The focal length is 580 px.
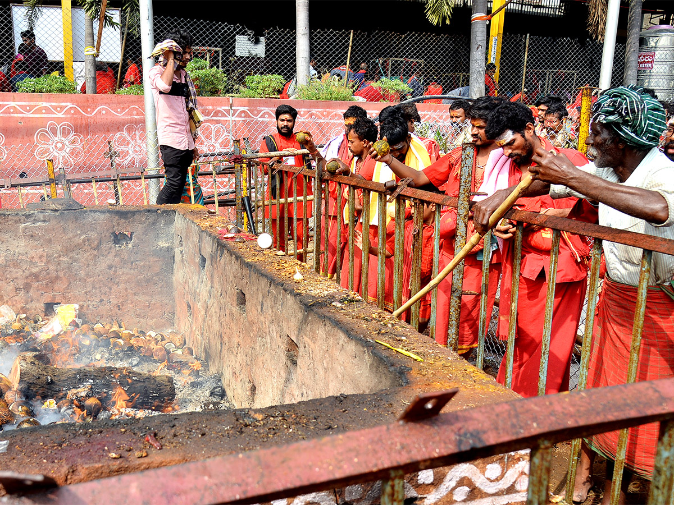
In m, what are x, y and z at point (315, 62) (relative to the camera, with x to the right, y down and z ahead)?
(-0.49, -4.46, 13.54)

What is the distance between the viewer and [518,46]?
15023 millimetres

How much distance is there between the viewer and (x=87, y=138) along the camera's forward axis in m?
8.53

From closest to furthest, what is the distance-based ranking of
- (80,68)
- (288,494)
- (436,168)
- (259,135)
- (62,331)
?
(288,494) → (436,168) → (62,331) → (259,135) → (80,68)

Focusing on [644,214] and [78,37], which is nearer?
[644,214]

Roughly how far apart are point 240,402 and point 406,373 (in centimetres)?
237

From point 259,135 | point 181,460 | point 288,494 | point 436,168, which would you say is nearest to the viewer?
point 288,494

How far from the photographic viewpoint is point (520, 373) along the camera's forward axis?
3621 millimetres

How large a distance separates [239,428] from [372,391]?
72cm

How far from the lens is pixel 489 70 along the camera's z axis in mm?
12461

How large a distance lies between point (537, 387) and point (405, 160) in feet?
5.97

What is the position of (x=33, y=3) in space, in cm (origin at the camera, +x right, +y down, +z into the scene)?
(-602, -496, 1151)

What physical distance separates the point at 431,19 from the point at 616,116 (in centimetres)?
997

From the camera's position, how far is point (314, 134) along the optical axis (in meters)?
9.34

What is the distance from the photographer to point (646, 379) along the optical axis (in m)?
2.49

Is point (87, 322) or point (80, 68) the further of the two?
point (80, 68)

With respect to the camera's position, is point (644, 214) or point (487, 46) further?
point (487, 46)

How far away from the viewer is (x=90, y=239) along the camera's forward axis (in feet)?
19.0

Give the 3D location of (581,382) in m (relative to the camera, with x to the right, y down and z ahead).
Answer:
(0.93, 0.49, 2.19)

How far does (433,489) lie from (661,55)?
13.4 m

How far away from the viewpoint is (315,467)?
81cm

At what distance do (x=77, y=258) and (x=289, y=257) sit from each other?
2.90 metres

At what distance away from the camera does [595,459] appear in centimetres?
335
